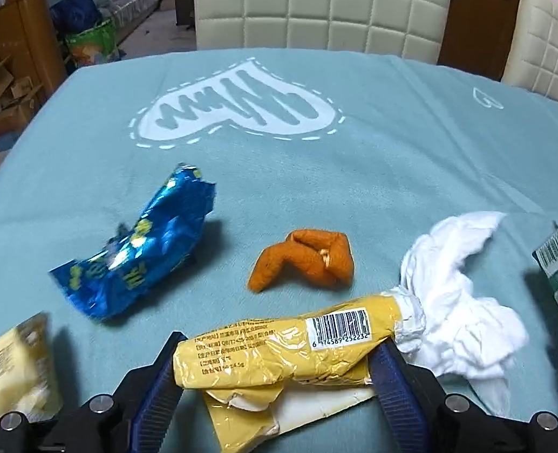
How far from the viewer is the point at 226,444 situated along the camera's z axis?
9.0 cm

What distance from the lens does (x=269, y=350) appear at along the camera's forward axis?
0.097 metres

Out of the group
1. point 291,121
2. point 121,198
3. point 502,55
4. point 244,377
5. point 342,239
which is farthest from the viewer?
point 502,55

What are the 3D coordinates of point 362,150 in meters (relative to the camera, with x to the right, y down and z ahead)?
(0.058, -0.054, 0.224)

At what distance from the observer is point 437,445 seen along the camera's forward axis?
0.058 metres

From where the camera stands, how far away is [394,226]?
0.591 ft

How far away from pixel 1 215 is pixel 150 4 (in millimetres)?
4062

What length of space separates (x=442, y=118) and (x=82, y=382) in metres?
0.328

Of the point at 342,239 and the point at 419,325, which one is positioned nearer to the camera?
the point at 419,325

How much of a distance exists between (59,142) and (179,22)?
3101 mm

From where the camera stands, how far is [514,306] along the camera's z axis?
15.0 centimetres

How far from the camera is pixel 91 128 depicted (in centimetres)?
23.9

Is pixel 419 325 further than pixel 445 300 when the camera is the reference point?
No

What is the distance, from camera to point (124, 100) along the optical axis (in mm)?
268

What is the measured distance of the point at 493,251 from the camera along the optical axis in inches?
6.83

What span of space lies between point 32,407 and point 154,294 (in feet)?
0.259

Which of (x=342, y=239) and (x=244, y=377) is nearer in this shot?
(x=244, y=377)

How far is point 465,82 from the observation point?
1.130 ft

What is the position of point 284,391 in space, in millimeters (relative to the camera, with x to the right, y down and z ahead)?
(2, 57, 106)

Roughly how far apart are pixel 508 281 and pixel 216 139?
209 millimetres

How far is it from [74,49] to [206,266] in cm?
245.6

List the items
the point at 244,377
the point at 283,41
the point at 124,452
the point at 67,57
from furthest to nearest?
the point at 67,57 > the point at 283,41 > the point at 244,377 > the point at 124,452

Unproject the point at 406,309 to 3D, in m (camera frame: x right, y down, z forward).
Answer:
(0.043, 0.028, 0.105)
